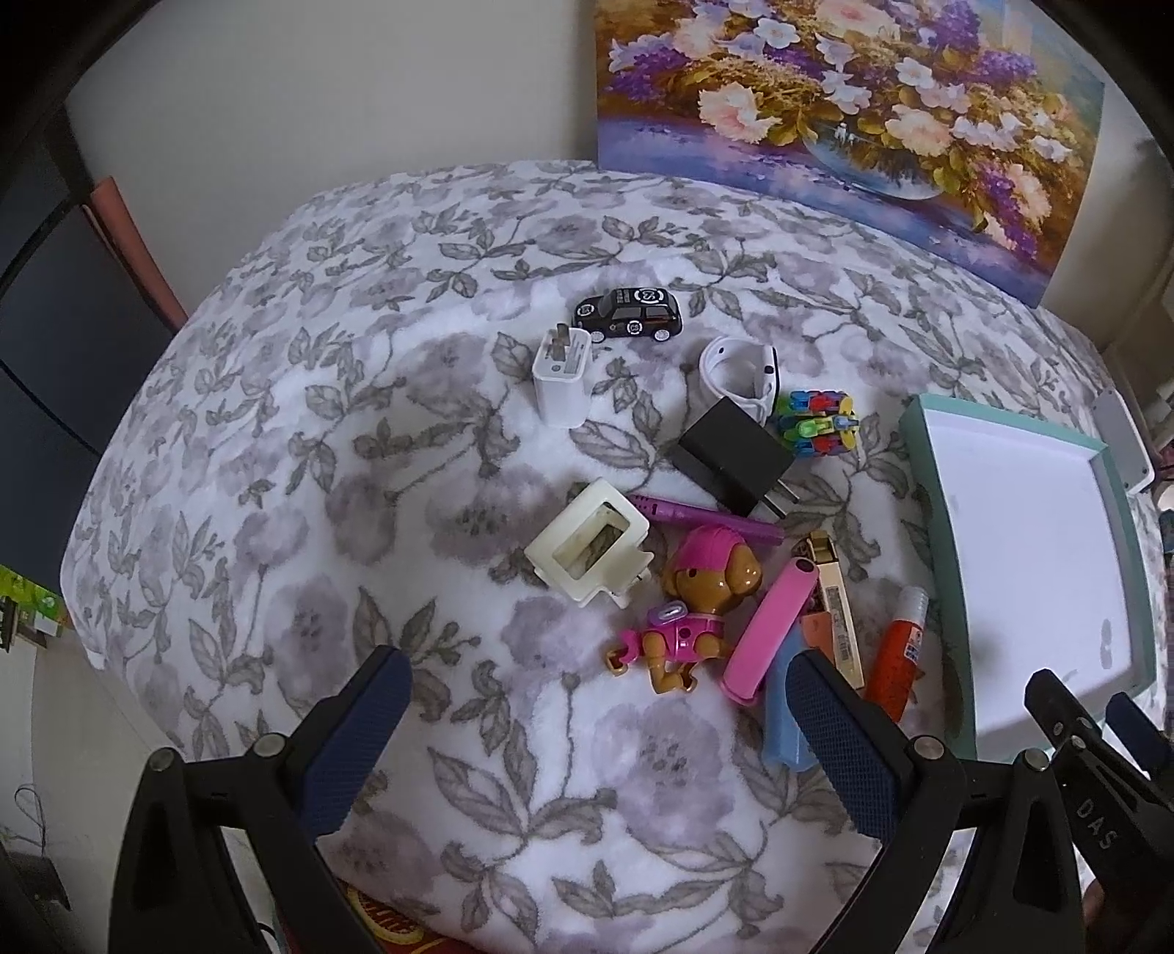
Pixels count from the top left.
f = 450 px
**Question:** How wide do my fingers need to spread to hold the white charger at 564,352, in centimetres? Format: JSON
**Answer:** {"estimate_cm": 2.9}

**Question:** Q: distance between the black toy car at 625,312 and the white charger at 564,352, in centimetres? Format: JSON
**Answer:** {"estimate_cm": 6.7}

